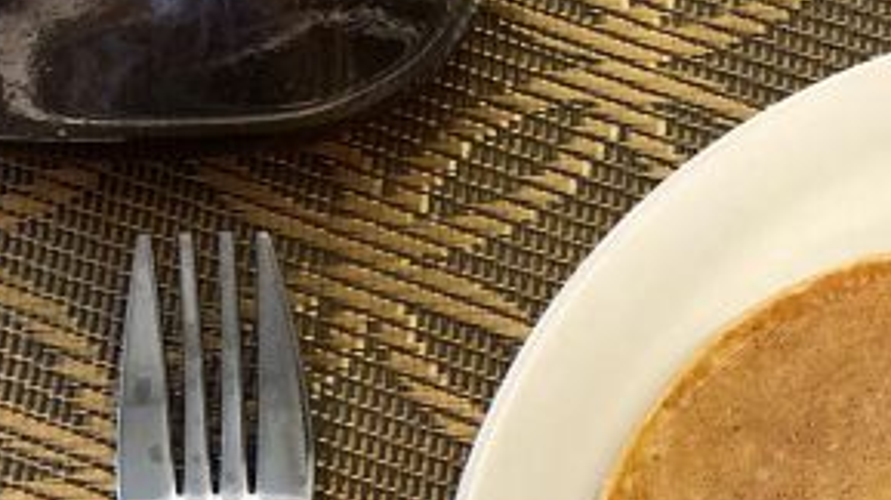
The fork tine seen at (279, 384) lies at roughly 548 mm from the camera.
